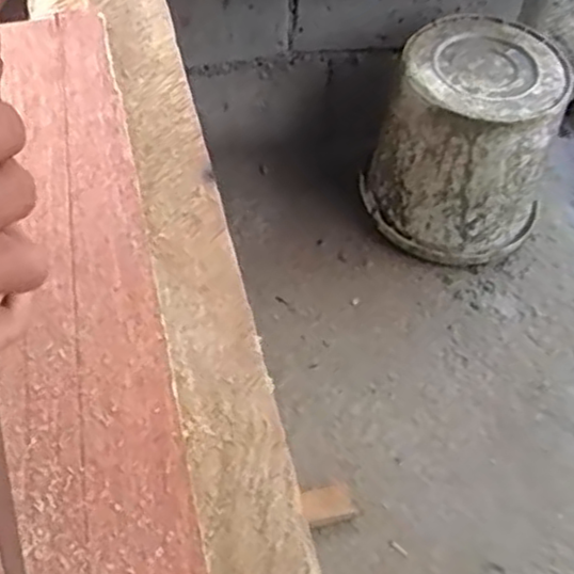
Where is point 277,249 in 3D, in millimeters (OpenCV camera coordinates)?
(-16, -65, 1286)

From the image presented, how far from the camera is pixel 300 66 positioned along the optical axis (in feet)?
4.35

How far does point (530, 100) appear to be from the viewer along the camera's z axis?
1.08 meters

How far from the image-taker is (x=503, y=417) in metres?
1.12

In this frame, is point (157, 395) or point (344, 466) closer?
point (157, 395)

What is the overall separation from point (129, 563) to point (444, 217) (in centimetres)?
88.2

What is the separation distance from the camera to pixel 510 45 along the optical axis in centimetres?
115.6

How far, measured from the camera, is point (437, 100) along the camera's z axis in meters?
1.08

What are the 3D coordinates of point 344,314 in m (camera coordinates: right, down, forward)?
(0.090, 0.042, 1.213)

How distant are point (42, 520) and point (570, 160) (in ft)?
4.15

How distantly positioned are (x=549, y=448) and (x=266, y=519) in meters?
0.73

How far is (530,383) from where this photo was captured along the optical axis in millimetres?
1159

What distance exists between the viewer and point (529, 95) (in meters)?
1.09

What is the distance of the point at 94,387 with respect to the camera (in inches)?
20.06

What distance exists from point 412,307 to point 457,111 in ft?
1.04

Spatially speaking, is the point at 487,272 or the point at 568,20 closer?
the point at 487,272

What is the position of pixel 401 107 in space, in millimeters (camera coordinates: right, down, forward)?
(177, -277, 1159)

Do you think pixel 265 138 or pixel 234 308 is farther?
pixel 265 138

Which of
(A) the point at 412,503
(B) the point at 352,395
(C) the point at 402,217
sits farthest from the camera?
(C) the point at 402,217

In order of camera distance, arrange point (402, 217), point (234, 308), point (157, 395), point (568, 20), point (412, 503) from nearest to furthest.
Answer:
point (157, 395) < point (234, 308) < point (412, 503) < point (402, 217) < point (568, 20)

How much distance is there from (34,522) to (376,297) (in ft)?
2.75

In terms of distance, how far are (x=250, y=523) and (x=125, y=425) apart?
0.329 ft

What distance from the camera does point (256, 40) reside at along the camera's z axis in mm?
1229
